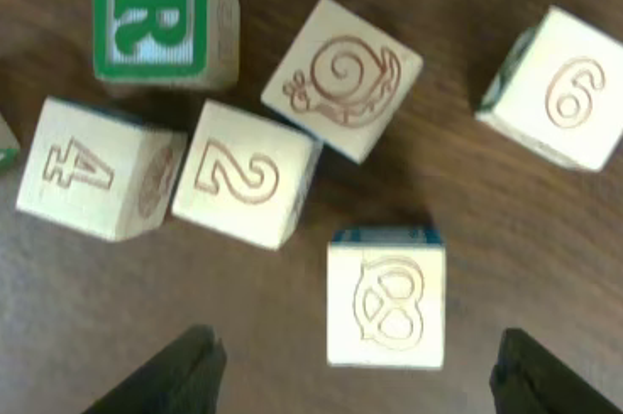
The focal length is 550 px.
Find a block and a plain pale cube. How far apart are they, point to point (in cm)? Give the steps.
Block: pixel (349, 70), depth ≈ 13.7 cm
Plain pale cube: pixel (105, 161), depth ≈ 14.0 cm
Offset across the image ≈ 6.6 cm
Depth offset = 14.0 - 13.7 = 0.3 cm
Distance = √(offset across the image² + depth offset²) = √(6.6² + 0.3²) = 6.6 cm
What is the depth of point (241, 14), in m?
0.169
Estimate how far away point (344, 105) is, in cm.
13.7
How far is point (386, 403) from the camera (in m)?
0.169
